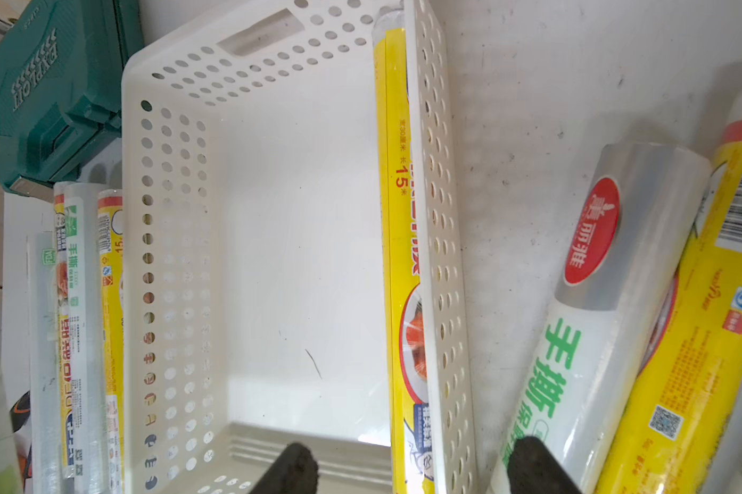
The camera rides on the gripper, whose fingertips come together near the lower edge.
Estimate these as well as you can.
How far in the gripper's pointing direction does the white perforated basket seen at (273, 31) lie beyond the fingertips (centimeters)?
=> 24.0 cm
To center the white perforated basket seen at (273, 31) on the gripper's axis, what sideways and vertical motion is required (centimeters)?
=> Left 9.6 cm and up 11.2 cm
